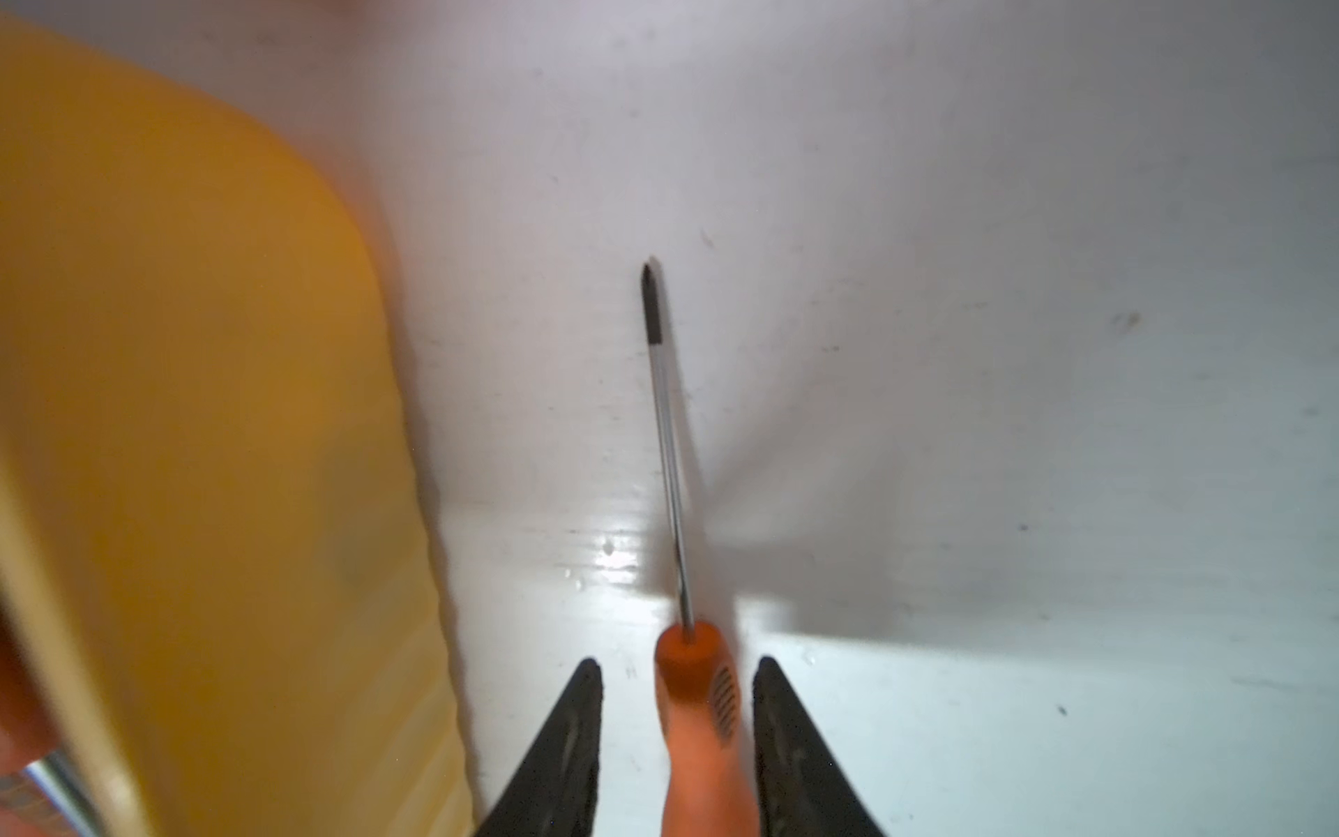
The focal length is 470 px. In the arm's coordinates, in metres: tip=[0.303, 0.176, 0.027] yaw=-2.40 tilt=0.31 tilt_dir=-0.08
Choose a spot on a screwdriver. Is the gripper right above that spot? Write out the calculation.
Screwdriver: pixel (708, 797)
Going straight down, the gripper lands at: (677, 668)
Error right in the image ≈ 0.008 m
Error up in the image ≈ -0.027 m
Image right, in the arm's axes = (cos(yaw), sin(yaw)) = (cos(-2.40), sin(-2.40)) = (-0.737, -0.675)
Image up, in the arm's axes = (-sin(yaw), cos(yaw)) = (0.675, -0.737)
Move = error right × image right + error up × image up = 0.008 × (-0.737, -0.675) + (-0.027) × (0.675, -0.737) = (-0.024, 0.014) m
Target = tip + move = (0.303, 0.176) + (-0.024, 0.014) = (0.279, 0.190) m
Distance to move = √((-0.024)² + 0.014²) = 0.028 m
Lined up (within 0.02 m)? 0.028 ≥ 0.02, so no
